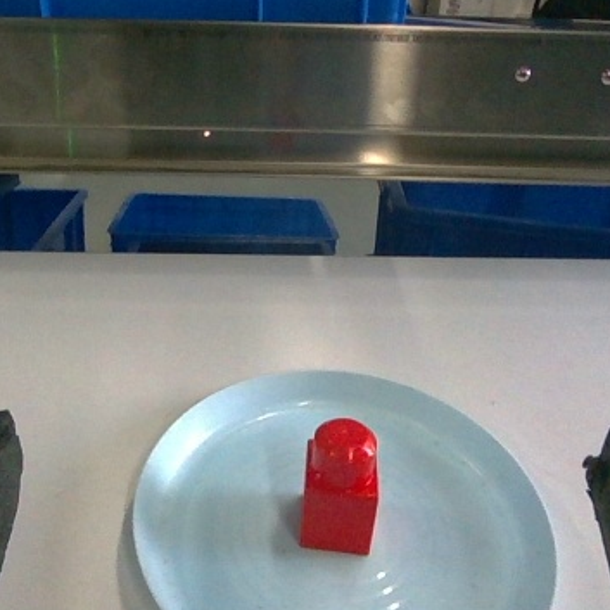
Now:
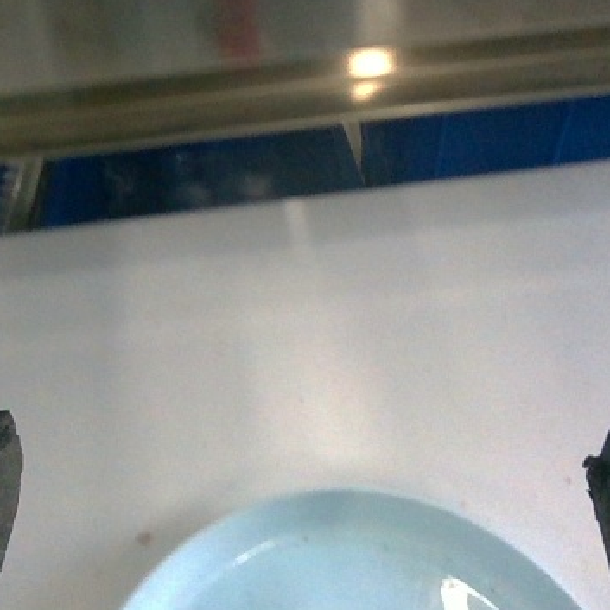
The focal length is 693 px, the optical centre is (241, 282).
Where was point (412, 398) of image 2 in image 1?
[390, 355]
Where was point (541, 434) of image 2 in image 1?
[476, 380]
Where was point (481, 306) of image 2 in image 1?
[441, 318]
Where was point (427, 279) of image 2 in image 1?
[405, 301]
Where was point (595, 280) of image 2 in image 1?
[521, 314]
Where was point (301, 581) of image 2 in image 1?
[309, 425]
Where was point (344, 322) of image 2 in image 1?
[347, 316]
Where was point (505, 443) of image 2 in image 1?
[451, 381]
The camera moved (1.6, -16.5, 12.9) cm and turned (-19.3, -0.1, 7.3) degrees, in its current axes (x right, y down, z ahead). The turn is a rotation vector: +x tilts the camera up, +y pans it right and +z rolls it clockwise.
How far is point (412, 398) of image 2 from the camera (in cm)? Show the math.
In image 1: (390, 355)
Lens distortion: small
With the camera's turn undone = (390, 355) rotated by (19.3, 0.1, -7.3) degrees = (388, 98)
Disparity in y = 98 - 398 = -300 px
Pixels from centre = 98 - 282 = -184 px
Depth = (focal length * move down - pixels from centre * move ahead) / disparity = (693 * (-16.5) - (-184) * 12.9) / (-300) = (-11434.5 - (-2373.6)) / (-300) = -9060.9 / (-300) = 30.2 cm
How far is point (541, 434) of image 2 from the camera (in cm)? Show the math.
In image 1: (476, 380)
Lens distortion: small
With the camera's turn undone = (476, 380) rotated by (19.3, 0.1, -7.3) degrees = (477, 113)
Disparity in y = 113 - 434 = -321 px
Pixels from centre = 113 - 282 = -169 px
Depth = (focal length * move down - pixels from centre * move ahead) / disparity = (693 * (-16.5) - (-169) * 12.9) / (-321) = (-11434.5 - (-2180.1)) / (-321) = -9254.4 / (-321) = 28.8 cm
